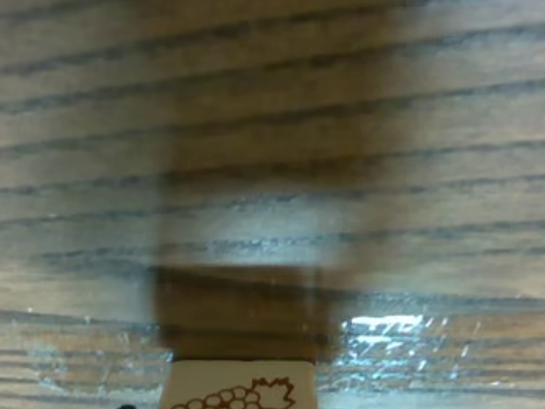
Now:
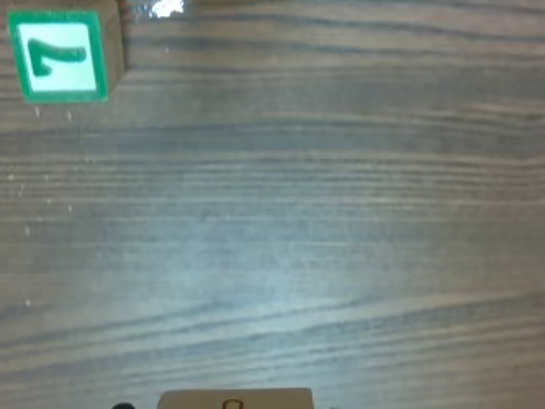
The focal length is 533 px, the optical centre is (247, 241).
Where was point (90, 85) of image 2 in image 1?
out of view
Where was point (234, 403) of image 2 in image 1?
moved
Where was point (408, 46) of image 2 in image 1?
out of view
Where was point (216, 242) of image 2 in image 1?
out of view
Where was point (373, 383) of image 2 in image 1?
out of view
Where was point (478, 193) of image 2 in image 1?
out of view
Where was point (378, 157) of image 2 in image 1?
out of view
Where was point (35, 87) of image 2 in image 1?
out of view
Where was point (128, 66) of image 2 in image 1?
out of view
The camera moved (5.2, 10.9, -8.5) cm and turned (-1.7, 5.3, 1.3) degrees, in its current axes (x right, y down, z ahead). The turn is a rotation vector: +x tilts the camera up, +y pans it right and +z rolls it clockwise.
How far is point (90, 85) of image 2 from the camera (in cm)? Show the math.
Match in image 1: out of view, so can't triangulate
Estimated depth ≈ 17.9 cm
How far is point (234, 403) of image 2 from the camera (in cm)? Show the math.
Match in image 1: it moved, so can't triangulate
Estimated depth ≈ 9.4 cm
